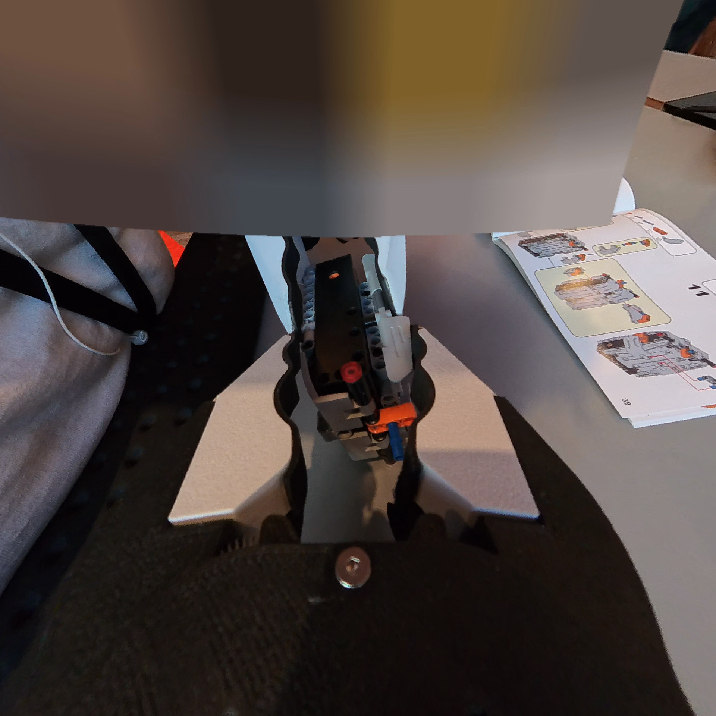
the spot at pixel (148,320) distance from the spot at pixel (326,301) (meters) = 0.165
the spot at pixel (1,251) camera distance (meters) = 0.143
measured depth of the spot at pixel (87,254) (meters) = 0.191
measured distance the spot at pixel (1,251) to the spot at pixel (87,254) (meters) = 0.050
the spot at pixel (51,508) camera range (meters) = 0.151
depth margin the spot at pixel (81,493) over the spot at pixel (241,539) (meters) = 0.096
depth to the spot at pixel (148,320) (meters) = 0.237
